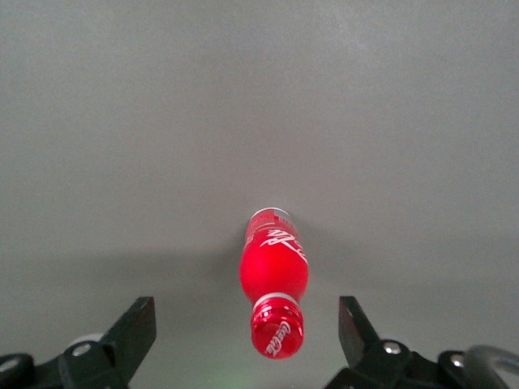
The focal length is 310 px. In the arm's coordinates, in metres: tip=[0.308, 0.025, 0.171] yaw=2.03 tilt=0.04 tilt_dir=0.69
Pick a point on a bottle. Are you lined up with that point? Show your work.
Bottle: pixel (274, 265)
Spot straight below the gripper: (249, 254)
Gap right in the image ≈ 0.016 m
Gap up in the image ≈ -0.001 m
Image right, in the arm's axes = (cos(yaw), sin(yaw)) = (cos(2.03), sin(2.03)) = (-0.443, 0.896)
Image up, in the arm's axes = (-sin(yaw), cos(yaw)) = (-0.896, -0.443)
Move = gap right × image right + gap up × image up = 0.016 × (-0.443, 0.896) + (-0.001) × (-0.896, -0.443) = (-0.006, 0.015) m
Target = tip + move = (0.308, 0.025) + (-0.006, 0.015) = (0.302, 0.040) m
Length of the move = √((-0.006)² + 0.015²) = 0.016 m
Lined up (within 0.02 m)? 0.016 < 0.02, so yes
